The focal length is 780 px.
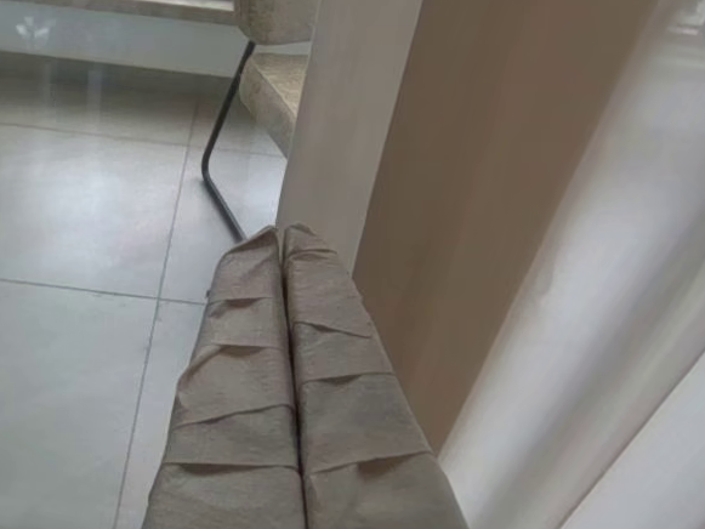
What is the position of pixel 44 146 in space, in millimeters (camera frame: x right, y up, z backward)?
(-688, 264, -1698)

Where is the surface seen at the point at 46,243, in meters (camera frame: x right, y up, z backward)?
(-0.609, 0.041, -1.510)

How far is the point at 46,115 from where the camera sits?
69.61 inches

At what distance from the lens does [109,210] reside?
1.61 metres

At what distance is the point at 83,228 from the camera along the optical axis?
5.109 ft

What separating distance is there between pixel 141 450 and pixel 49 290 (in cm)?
39.1

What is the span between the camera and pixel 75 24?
71.51 inches

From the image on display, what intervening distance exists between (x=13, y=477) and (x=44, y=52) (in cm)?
112.5

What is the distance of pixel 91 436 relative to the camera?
124.0 cm

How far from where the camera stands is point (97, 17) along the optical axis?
1.81 metres

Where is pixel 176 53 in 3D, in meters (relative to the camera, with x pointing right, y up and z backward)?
(-0.423, 0.504, -1.880)

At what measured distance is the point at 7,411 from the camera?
4.044ft

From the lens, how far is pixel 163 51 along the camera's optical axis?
1.87m

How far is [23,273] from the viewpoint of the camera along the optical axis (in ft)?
4.74
